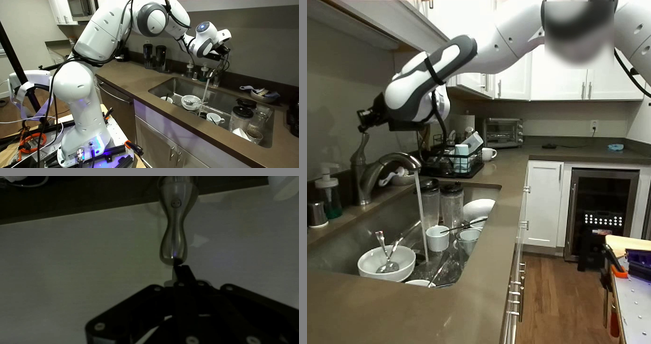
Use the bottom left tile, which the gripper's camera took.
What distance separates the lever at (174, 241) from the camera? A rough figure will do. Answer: 17 cm.
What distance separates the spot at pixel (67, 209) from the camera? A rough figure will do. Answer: 35 cm.
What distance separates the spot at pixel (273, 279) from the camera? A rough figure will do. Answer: 26 cm.
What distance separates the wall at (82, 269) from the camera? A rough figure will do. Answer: 33 cm.
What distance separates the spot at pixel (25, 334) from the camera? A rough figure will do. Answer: 33 cm.
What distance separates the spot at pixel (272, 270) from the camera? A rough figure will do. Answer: 27 cm.
